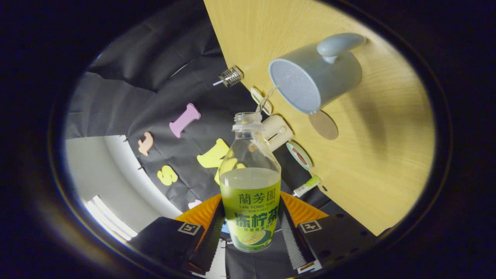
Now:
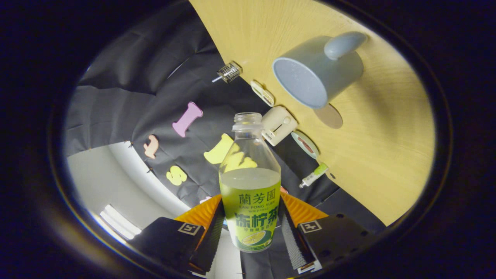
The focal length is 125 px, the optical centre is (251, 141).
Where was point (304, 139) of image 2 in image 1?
[299, 150]
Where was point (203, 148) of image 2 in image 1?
[196, 150]
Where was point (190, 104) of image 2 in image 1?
[188, 105]
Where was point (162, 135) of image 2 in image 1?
[158, 134]
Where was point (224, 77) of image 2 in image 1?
[225, 81]
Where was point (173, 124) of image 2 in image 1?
[170, 124]
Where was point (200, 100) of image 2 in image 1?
[199, 103]
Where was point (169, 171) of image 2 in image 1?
[160, 170]
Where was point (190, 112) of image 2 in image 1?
[188, 114]
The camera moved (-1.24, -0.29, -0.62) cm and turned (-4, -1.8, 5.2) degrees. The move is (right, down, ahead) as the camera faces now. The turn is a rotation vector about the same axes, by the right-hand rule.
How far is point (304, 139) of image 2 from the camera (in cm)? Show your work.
In image 1: (299, 150)
Lens distortion: small
Without the rotation = (299, 150) rotated by (4, 1.8, -5.2) degrees = (304, 137)
Shift in y = 137 - 139 = -2 px, too small to triangulate
Estimated depth ≈ 55.0 cm
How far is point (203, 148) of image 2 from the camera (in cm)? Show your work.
In image 1: (196, 150)
Lens distortion: small
Without the rotation = (196, 150) rotated by (4, 1.8, -5.2) degrees = (201, 146)
Shift in x = 201 - 203 = -2 px, too small to triangulate
Estimated depth ≈ 89.1 cm
